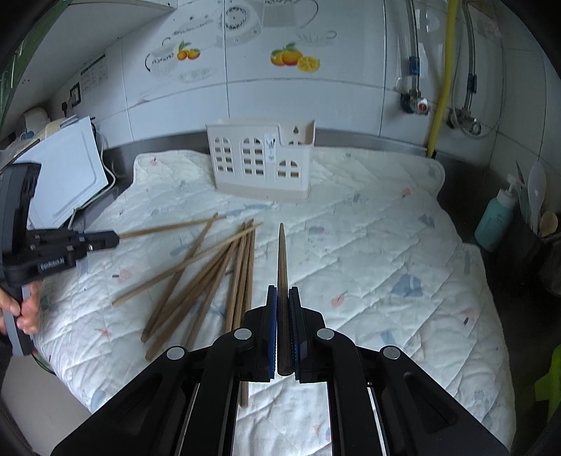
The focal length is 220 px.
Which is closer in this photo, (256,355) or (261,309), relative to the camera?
(256,355)

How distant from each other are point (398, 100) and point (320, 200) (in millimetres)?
277

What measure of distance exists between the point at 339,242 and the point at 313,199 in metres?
0.124

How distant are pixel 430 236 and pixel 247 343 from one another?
0.354 metres

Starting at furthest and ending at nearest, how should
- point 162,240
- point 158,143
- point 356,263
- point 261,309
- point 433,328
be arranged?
point 158,143, point 162,240, point 356,263, point 433,328, point 261,309

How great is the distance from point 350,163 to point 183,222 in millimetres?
338

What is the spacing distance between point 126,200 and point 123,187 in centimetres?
15.9

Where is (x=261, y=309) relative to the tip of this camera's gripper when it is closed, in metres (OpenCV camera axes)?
(-0.010, -0.003, -0.031)

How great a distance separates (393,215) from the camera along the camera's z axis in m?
0.351

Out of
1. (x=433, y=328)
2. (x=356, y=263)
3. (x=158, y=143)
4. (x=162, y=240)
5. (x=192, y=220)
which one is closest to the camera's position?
(x=433, y=328)

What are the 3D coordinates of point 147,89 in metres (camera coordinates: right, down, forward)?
(-0.345, -0.389, 0.381)

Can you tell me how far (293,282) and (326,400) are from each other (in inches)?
5.45

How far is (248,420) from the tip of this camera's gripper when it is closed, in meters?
0.119

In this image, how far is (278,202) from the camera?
386mm

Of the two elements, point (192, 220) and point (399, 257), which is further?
point (192, 220)

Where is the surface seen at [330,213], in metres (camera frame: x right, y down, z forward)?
(0.085, -0.042, 0.357)

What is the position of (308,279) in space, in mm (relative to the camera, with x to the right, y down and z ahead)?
(33, 48, 251)

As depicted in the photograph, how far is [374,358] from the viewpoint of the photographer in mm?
68

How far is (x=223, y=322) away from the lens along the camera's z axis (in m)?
0.208

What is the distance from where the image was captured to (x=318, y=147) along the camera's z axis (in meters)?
0.404

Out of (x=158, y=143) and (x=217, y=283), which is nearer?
(x=217, y=283)

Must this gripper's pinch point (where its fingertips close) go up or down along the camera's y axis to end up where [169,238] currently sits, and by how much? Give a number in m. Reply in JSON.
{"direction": "up", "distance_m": 0.037}

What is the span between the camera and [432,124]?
330mm

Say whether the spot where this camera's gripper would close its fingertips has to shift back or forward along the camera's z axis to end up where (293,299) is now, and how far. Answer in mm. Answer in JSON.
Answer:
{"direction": "back", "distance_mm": 21}

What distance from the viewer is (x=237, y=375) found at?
0.064 m

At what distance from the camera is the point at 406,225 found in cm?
32.9

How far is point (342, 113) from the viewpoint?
0.375 metres
